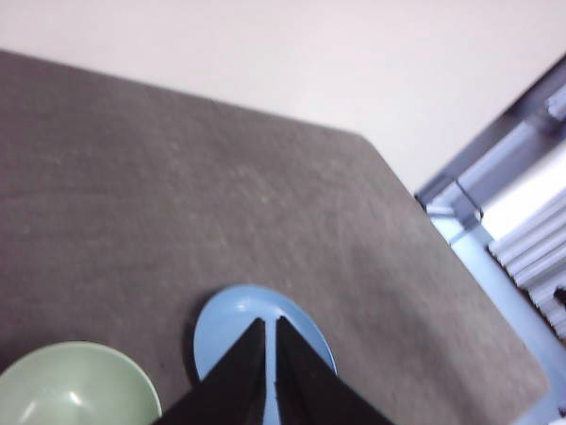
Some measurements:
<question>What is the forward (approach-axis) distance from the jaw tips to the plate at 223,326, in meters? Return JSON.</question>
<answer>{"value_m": 0.347}</answer>
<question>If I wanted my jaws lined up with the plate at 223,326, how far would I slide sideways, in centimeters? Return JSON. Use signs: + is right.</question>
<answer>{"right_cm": -6.0}</answer>
